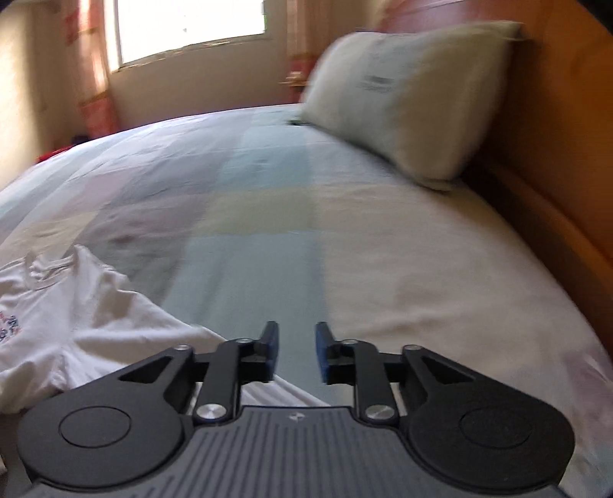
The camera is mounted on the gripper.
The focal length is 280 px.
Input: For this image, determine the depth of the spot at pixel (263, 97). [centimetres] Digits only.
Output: 196.8
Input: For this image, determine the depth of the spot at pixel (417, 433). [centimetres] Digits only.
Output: 4.9
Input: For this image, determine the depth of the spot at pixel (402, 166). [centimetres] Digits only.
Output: 45.7
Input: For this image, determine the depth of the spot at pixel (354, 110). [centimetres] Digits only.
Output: 53.9
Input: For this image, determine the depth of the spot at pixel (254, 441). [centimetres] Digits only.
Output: 4.7
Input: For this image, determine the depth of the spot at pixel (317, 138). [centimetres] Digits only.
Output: 66.7
